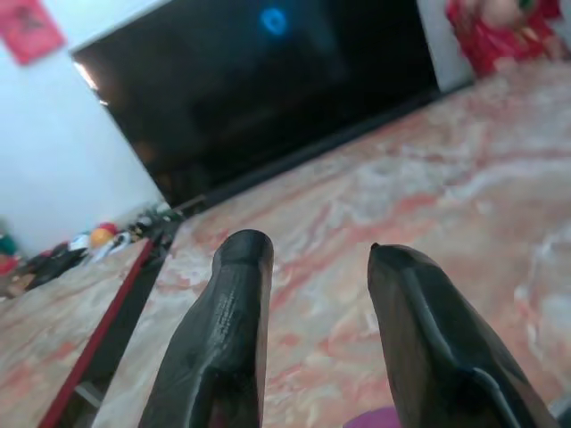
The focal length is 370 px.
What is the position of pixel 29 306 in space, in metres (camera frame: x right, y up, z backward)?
(-0.633, -0.226, -0.882)

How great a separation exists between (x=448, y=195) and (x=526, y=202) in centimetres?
9.7

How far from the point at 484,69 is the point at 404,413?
1.32 metres

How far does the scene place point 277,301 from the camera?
17.85 inches

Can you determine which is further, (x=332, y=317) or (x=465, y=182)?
(x=465, y=182)

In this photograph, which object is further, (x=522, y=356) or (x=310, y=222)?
(x=310, y=222)

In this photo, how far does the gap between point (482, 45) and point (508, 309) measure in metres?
1.06

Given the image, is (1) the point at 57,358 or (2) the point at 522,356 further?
(1) the point at 57,358

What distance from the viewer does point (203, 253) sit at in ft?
2.23

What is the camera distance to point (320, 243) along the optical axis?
20.61 inches

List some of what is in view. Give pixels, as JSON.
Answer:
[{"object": "dark screen", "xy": [267, 99]}]

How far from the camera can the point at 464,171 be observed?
1.681 ft

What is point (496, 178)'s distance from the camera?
0.47m

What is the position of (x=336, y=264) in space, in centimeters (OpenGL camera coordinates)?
(6.3, -6.4, -46.5)

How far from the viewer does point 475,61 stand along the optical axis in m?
1.14

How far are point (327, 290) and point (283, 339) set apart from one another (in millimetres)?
79

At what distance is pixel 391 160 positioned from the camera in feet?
2.15

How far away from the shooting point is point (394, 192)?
55.3 cm
